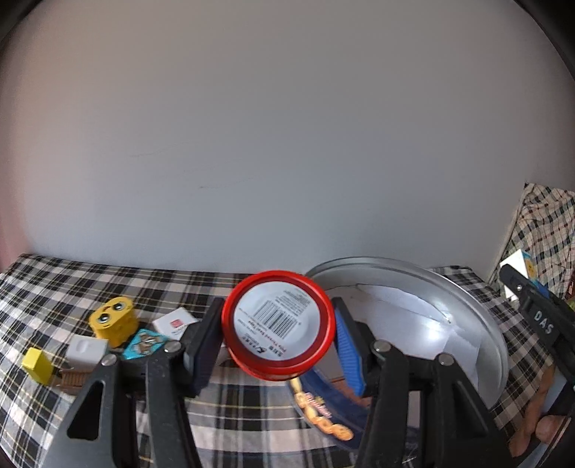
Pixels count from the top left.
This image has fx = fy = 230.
Q: The spot at <449, 143> further away than the point located at <174, 321>? True or false?
A: True
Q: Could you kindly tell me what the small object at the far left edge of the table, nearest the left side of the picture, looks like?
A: It is a small yellow block-like object.
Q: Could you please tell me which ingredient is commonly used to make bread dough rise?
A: Yeast
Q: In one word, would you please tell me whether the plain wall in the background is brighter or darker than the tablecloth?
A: Brighter
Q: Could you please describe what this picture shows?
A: A black gripper reaches over a table with a dark plaid cloth, where there are a round red-rimmed object with a barcode, an open round tin and several small colourful items.
